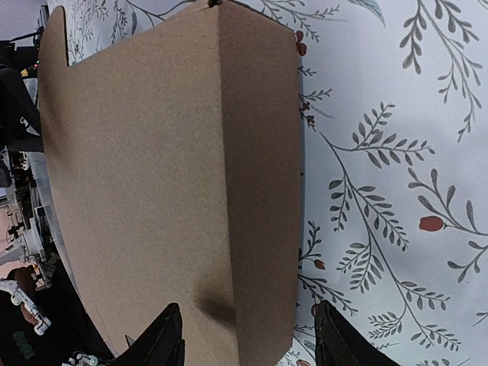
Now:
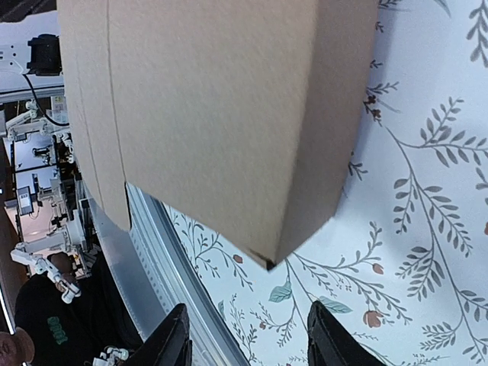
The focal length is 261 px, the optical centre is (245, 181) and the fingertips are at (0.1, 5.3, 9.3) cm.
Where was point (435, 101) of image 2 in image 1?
[367, 106]
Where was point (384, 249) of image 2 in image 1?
[324, 246]
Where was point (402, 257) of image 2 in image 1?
[342, 253]
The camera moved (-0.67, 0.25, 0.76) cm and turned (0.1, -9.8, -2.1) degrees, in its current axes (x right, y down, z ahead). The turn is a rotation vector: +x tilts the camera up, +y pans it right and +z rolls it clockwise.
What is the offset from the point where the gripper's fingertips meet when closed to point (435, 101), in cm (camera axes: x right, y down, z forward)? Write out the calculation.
Same point in image 1: (367, 106)
Lens distortion: too large to triangulate
Depth ≈ 8.0 cm
Right of the camera ≈ 7.5 cm
Down from the camera ≈ -3.2 cm
From the fingertips = (right, down, depth) - fingertips = (7.5, -3.2, 8.0) - (0.1, 5.3, 9.3) = (7.4, -8.5, -1.3) cm
Would the fingertips close on that exact spot? no
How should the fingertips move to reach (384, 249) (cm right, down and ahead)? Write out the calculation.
Same point in image 1: (324, 246)
Lens distortion: too large to triangulate
Depth ≈ 10.8 cm
Right of the camera ≈ 6.6 cm
Down from the camera ≈ 3.2 cm
From the fingertips = (right, down, depth) - fingertips = (6.6, 3.2, 10.8) - (0.1, 5.3, 9.3) = (6.5, -2.1, 1.5) cm
Would the fingertips close on that exact spot? no
